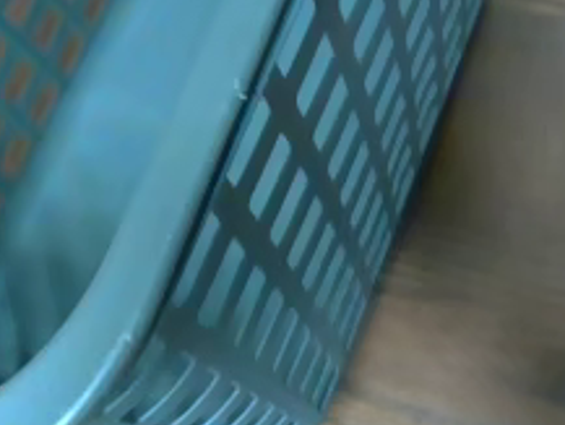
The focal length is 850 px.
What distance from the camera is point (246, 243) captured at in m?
0.24

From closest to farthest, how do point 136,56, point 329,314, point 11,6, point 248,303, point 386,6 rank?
point 248,303 < point 386,6 < point 329,314 < point 11,6 < point 136,56

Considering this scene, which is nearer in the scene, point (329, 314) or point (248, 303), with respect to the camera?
point (248, 303)

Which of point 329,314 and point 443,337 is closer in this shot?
point 329,314

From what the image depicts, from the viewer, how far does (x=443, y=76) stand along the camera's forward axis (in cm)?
42.9

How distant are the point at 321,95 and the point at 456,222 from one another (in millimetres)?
220

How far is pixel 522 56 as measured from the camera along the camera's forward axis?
1.590ft

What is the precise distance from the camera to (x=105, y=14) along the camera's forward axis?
55.7cm

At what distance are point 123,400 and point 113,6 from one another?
1.293ft

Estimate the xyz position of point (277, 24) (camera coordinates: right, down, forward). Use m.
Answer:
(-0.001, -0.044, 0.205)

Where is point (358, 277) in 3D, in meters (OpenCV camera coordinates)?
(0.036, 0.031, 0.392)

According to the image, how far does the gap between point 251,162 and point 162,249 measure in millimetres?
51

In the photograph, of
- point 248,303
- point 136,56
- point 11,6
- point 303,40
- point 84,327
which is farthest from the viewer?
point 136,56

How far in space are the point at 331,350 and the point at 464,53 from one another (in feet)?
0.68

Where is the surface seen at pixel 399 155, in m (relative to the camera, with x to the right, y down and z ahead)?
(0.054, -0.026, 0.384)

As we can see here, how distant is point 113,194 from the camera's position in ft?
1.67

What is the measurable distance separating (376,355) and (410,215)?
0.08 metres

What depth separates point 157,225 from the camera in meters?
0.18

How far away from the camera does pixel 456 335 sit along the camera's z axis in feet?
1.41

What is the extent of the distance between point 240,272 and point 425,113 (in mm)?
199

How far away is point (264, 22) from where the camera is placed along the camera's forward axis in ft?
0.66

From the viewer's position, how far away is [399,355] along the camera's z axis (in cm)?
43.4
